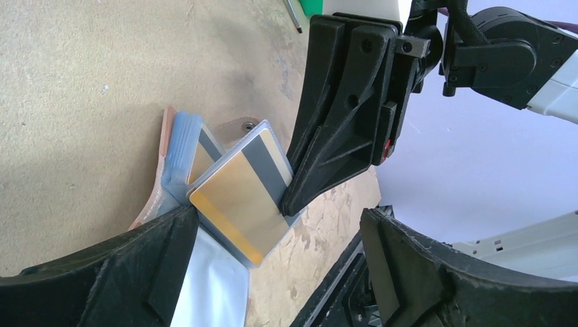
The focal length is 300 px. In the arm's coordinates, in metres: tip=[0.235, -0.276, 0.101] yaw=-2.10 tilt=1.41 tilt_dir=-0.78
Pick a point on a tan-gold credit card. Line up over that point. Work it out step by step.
Tan-gold credit card: pixel (235, 194)
Where the gripper would land: (235, 220)
Gap right in the picture ≈ -0.008 m
Gap up in the picture ≈ 0.012 m
Picture right, in the arm's axes = (cos(yaw), sin(yaw)) = (cos(-2.10), sin(-2.10)) = (-0.505, -0.863)
Picture up, in the arm's axes = (-sin(yaw), cos(yaw)) = (0.863, -0.505)
Move = gap right · picture right + gap up · picture up = -0.008 · (-0.505, -0.863) + 0.012 · (0.863, -0.505) = (0.014, 0.001) m
Goal = tip + move = (0.235, -0.276) + (0.014, 0.001) = (0.249, -0.275) m
Length of the move = √(0.014² + 0.001²) = 0.014 m
Lined up already (within 0.02 m)? 0.014 < 0.02, so yes
